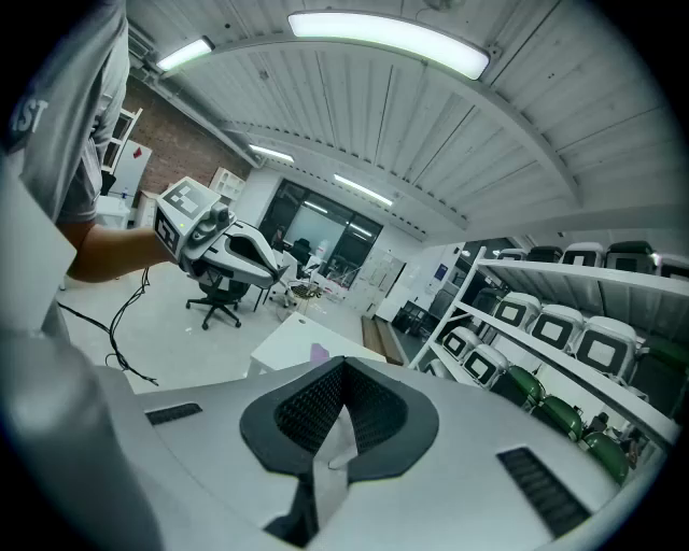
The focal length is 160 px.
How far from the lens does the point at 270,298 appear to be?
2756 mm

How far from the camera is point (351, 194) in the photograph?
14.152ft

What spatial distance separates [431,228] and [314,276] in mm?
3309

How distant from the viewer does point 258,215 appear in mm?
4369

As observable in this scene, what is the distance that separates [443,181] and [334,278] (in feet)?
11.794

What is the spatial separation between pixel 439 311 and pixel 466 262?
5.986 feet

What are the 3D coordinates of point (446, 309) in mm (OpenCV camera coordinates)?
(3143, 969, 4591)

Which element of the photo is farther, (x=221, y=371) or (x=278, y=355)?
(x=221, y=371)

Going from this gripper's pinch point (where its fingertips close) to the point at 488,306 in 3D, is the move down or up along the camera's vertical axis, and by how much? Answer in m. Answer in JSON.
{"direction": "down", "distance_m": 0.167}

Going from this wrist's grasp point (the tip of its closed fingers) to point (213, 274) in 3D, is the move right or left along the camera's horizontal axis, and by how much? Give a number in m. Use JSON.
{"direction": "left", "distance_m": 0.189}

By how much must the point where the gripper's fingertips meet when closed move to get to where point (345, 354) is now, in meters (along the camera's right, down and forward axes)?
(0.002, 0.438, 0.887)

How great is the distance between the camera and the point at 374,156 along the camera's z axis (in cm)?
219.3

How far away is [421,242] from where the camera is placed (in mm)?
4305

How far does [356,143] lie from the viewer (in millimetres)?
2047

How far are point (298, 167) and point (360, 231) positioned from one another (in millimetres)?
2578

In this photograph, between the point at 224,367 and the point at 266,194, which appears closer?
the point at 224,367

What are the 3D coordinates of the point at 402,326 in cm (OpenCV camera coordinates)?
(145.5, 124.8, 400.2)

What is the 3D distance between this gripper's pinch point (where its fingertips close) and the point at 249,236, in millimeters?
229

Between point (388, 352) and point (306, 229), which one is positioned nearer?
point (388, 352)

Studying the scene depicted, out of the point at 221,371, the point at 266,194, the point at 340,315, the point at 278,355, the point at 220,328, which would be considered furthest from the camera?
the point at 266,194

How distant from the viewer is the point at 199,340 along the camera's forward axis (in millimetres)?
1199

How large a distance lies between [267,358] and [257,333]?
140.2cm

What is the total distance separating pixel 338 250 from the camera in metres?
4.675

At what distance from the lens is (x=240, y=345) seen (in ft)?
4.834

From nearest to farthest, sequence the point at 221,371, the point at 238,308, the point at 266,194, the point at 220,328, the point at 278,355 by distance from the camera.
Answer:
1. the point at 278,355
2. the point at 221,371
3. the point at 220,328
4. the point at 238,308
5. the point at 266,194

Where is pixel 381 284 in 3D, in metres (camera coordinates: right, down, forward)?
(0.938, 0.162, 4.207)

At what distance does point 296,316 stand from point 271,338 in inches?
14.03
